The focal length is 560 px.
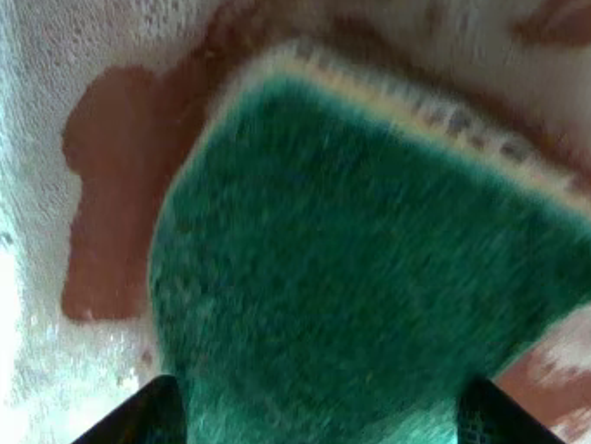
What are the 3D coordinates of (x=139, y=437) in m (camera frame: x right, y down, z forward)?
(-0.021, 0.029, 0.076)

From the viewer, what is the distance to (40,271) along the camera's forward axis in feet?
0.33

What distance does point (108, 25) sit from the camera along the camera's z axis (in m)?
0.09

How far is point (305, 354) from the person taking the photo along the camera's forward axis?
0.09m

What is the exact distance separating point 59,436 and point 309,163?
0.235 ft

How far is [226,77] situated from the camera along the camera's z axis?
92 mm

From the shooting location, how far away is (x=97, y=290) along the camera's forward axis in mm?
102

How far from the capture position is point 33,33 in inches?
3.64

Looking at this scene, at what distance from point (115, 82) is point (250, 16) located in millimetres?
25

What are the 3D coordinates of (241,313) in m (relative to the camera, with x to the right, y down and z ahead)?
(-0.009, 0.015, 0.093)

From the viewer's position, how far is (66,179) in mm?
98

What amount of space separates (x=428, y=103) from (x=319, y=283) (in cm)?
3.5

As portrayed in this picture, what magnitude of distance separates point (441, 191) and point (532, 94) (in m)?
0.03

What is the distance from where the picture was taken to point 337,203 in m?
0.09
